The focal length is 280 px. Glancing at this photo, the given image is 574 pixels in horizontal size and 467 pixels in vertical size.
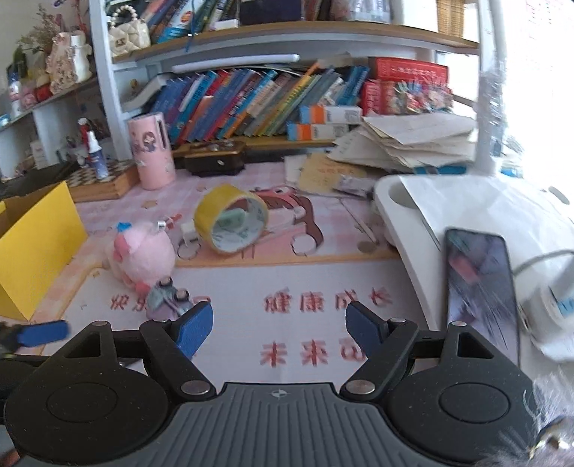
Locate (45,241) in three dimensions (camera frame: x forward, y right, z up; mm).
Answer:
(304, -360, -11)

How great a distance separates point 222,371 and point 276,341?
0.058 m

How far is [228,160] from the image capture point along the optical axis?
1.826ft

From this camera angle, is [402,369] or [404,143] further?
[404,143]

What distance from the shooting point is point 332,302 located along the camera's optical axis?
0.282 m

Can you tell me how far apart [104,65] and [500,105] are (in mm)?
814

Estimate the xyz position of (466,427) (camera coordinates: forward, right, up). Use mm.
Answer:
(37, 36, -38)

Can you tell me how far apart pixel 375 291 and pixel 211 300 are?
178 mm

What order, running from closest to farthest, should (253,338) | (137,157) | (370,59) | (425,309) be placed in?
(425,309), (253,338), (137,157), (370,59)

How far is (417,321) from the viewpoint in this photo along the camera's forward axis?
249 mm

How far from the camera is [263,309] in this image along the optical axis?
0.914ft

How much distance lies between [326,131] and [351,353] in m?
0.513

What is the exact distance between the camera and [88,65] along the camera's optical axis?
0.502m

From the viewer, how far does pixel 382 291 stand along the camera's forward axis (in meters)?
0.287

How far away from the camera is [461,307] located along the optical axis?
0.189 m

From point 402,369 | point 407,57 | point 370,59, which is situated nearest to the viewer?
point 402,369

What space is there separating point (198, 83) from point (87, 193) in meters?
0.379

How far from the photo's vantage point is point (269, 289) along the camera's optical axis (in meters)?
0.301

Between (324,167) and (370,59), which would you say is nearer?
(324,167)

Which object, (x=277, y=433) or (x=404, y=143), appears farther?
(x=404, y=143)

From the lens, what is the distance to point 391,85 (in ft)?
1.930

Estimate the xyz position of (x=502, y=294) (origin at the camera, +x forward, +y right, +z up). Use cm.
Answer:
(18.5, 18.8, -5.1)

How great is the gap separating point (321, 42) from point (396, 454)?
792mm
